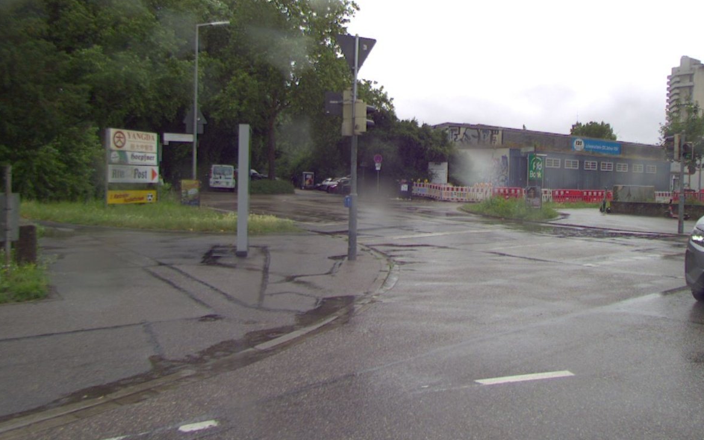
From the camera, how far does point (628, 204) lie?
26848mm

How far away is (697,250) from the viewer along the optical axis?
7290 millimetres

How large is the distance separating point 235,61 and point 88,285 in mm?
38481

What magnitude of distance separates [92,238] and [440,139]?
120ft

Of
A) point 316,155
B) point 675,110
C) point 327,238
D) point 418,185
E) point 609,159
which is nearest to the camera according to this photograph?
point 327,238

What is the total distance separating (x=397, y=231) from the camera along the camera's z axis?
58.2 feet

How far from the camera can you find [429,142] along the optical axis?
4553cm

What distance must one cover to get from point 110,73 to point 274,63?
1231 cm

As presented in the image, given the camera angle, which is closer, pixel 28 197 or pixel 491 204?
pixel 28 197

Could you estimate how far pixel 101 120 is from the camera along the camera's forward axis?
41.0m

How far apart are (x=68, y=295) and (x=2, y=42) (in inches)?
794

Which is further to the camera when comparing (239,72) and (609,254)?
(239,72)

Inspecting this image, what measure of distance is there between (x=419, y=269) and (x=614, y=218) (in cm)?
1569

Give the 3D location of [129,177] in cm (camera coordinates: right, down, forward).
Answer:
(-720, -136, 2001)

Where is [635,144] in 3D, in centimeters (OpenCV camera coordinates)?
(3145, -804, 6379)

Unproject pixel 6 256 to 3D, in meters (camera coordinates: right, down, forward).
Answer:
(-4.50, 0.45, 8.20)

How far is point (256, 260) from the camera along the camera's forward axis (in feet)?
35.9

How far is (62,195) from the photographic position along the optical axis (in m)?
23.8

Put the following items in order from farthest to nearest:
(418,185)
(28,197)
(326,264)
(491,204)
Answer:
1. (418,185)
2. (491,204)
3. (28,197)
4. (326,264)

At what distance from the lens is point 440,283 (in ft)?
30.9

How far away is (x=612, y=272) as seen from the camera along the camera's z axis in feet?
33.5

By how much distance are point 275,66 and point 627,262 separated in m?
33.0

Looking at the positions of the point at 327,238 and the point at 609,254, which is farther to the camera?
the point at 327,238
